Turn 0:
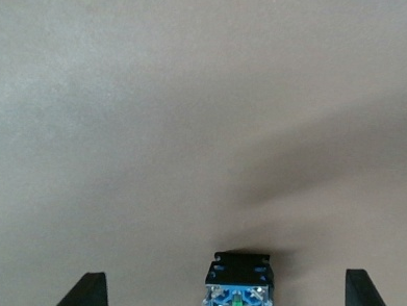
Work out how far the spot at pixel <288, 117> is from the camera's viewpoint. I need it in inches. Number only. 7.9
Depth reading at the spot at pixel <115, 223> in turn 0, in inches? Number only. 9.5
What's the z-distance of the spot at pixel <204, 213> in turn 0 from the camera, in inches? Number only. 9.0
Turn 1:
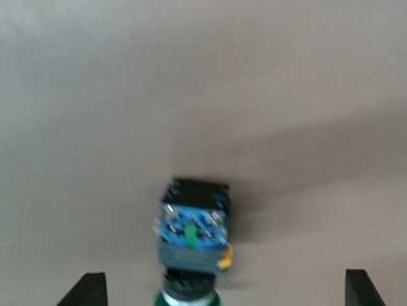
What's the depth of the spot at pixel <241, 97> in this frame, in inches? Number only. 8.0
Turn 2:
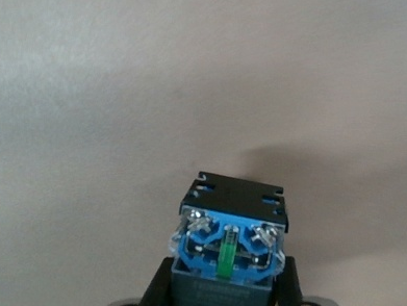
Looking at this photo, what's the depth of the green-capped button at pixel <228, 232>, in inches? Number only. 5.1
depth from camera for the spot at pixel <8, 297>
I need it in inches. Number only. 8.4
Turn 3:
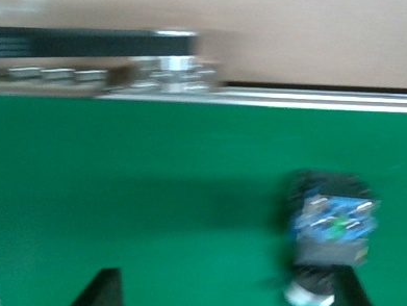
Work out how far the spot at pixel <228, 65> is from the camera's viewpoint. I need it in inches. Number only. 10.0
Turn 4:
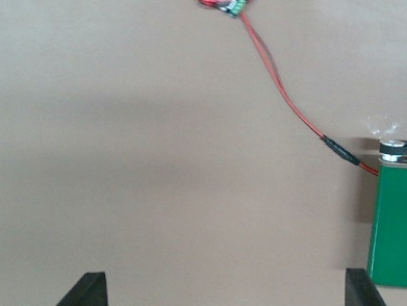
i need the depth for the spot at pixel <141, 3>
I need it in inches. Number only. 20.2
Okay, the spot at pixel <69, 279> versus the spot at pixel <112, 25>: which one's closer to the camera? spot at pixel <112, 25>
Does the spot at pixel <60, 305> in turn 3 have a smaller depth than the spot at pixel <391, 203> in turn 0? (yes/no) No.
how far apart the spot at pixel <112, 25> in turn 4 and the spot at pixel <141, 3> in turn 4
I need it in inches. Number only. 1.9
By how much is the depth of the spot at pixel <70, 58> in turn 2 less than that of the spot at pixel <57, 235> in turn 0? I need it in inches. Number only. 3.4
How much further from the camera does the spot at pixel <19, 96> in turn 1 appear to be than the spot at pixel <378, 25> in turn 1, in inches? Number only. 1.9
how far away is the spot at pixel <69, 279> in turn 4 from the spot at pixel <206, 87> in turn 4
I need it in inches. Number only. 13.9
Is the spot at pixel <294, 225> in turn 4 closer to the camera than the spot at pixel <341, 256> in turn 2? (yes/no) No.
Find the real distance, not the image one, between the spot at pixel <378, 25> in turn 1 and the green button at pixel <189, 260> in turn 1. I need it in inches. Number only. 5.9
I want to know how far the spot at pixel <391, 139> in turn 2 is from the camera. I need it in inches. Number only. 6.0
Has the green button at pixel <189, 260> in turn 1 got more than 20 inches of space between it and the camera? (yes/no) No.
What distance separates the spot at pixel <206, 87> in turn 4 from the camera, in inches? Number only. 20.6
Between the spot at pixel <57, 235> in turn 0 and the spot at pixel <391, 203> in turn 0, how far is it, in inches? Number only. 7.5
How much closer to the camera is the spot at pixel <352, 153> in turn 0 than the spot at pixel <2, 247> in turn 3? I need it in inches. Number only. 1.3
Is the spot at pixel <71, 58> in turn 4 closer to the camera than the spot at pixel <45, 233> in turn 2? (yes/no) No.
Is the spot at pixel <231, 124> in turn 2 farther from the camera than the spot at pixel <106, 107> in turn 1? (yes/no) No.
